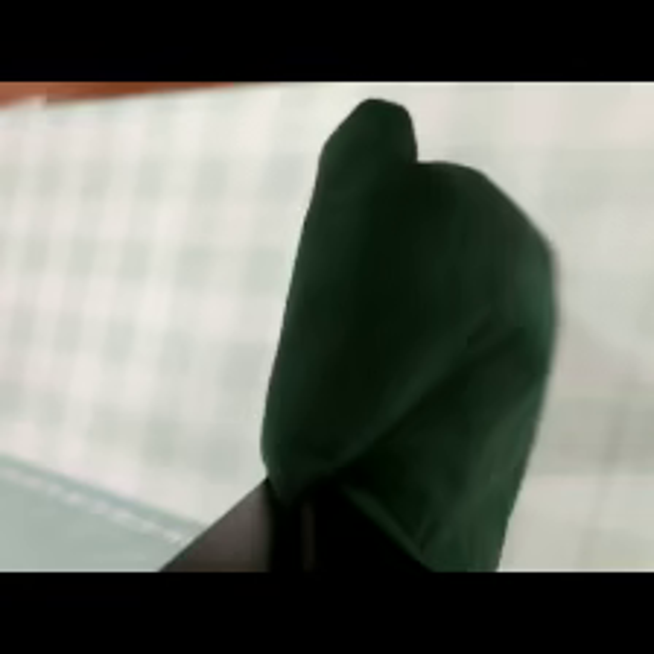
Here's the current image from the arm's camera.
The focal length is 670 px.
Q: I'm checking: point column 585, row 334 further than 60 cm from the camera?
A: no
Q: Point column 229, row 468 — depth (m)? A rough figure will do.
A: 0.57 m or so.
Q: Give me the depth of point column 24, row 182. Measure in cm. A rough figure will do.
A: About 74 cm.
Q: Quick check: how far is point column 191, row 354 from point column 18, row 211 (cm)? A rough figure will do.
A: ~30 cm
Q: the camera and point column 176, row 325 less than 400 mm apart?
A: no
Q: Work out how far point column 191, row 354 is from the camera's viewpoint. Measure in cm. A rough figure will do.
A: That's 60 cm.
